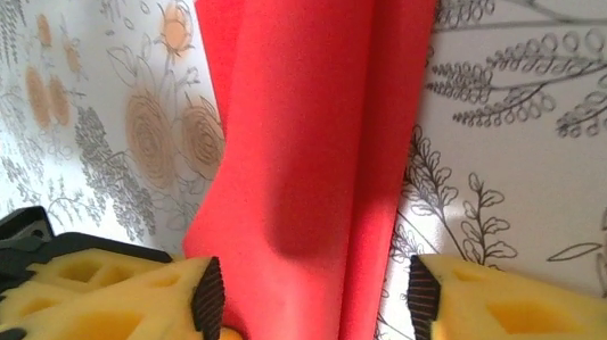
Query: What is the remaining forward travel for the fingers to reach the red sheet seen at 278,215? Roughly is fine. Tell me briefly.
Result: Roughly 8 mm ahead of the tips.
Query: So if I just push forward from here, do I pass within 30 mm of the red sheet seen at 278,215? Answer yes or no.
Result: yes
